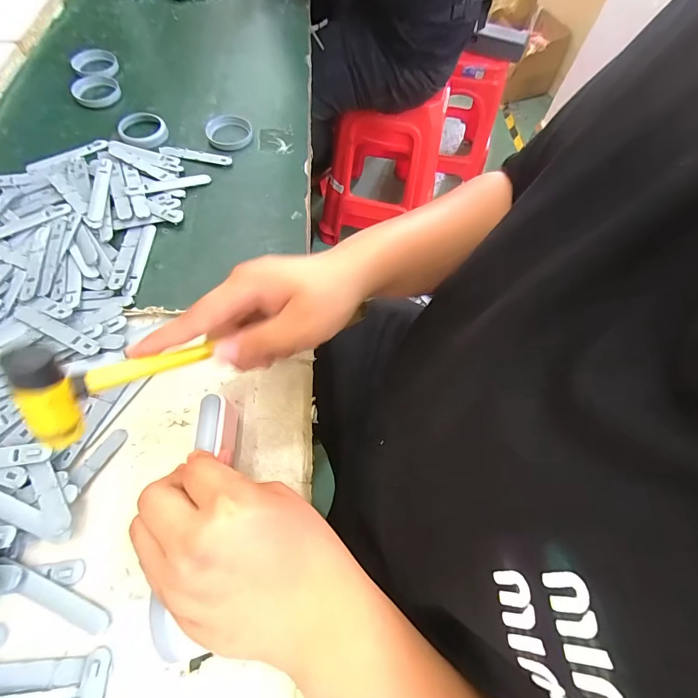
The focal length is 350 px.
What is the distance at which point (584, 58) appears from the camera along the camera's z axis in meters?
1.273

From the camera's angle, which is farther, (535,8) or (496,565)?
(535,8)

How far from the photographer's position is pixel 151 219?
0.389m

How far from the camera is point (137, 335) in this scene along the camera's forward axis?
32.8 cm

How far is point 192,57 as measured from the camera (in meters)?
0.537

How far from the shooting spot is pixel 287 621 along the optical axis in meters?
0.180

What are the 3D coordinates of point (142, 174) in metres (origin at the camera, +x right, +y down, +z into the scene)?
(-0.247, -0.208, 0.414)

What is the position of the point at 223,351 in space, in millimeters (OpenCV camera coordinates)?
(-86, 2, 235)

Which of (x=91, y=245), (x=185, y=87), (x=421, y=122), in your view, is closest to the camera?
(x=91, y=245)

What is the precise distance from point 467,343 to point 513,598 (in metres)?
0.146

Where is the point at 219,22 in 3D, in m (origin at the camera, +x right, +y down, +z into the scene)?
(-0.223, -0.561, 0.595)

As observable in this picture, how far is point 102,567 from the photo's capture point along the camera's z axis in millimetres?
255

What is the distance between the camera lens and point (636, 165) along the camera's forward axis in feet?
0.584

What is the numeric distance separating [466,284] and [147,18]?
723mm

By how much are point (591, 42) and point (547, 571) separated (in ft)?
5.850

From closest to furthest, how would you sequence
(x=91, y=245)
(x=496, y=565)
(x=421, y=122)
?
(x=496, y=565), (x=91, y=245), (x=421, y=122)

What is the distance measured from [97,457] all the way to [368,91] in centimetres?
91.6

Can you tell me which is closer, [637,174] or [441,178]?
[637,174]

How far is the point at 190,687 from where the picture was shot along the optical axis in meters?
0.235

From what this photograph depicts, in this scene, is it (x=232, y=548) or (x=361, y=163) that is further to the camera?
(x=361, y=163)

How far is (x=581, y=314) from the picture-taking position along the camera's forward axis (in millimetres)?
185

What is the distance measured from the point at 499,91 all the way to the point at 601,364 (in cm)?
146.2

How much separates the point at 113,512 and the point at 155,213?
30.8cm
